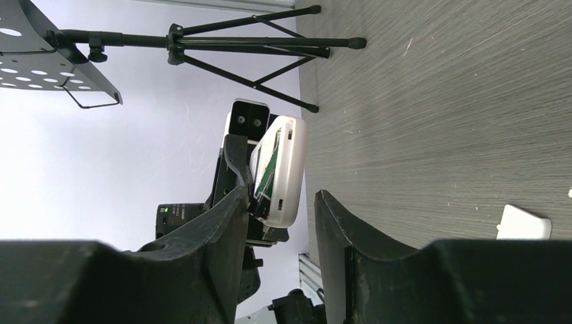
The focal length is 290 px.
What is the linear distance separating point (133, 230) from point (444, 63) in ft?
2.443

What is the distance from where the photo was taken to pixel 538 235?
0.758 feet

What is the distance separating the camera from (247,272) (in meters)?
0.351

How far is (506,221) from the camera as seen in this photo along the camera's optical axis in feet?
0.839

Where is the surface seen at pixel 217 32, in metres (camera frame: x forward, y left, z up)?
(0.686, 0.166, 0.309)

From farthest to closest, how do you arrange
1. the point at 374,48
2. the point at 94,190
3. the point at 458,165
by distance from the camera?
the point at 94,190, the point at 374,48, the point at 458,165

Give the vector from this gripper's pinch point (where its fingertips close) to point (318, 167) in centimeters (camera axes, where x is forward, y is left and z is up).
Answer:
(53.1, -7.5, 0.7)

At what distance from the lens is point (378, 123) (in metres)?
0.440

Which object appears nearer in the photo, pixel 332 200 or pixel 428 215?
pixel 332 200

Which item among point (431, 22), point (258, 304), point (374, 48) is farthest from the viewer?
point (258, 304)

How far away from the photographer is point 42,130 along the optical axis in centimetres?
68.3

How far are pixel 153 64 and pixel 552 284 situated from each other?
859 millimetres

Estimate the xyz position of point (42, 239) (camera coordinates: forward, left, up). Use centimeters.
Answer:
(67.3, 57.3, -17.8)

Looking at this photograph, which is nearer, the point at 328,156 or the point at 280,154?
the point at 280,154

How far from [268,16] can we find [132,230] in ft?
1.962

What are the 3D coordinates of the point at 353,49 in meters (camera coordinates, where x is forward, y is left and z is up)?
(0.503, -0.114, 0.196)

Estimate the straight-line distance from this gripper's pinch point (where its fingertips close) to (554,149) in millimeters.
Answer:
221

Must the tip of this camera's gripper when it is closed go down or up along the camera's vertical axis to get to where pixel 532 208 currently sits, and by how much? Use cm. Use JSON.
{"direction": "down", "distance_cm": 2.0}

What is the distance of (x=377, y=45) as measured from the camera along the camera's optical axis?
0.436 m

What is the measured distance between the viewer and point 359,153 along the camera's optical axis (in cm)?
50.2

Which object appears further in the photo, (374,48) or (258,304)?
(258,304)

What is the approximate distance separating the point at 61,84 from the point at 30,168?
0.242m

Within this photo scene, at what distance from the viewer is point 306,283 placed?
2.574 feet

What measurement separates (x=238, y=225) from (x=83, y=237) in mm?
766

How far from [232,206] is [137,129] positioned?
0.727m

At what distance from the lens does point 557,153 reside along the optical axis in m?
0.219

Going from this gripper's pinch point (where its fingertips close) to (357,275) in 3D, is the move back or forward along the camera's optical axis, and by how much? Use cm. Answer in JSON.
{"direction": "back", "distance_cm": 9.0}
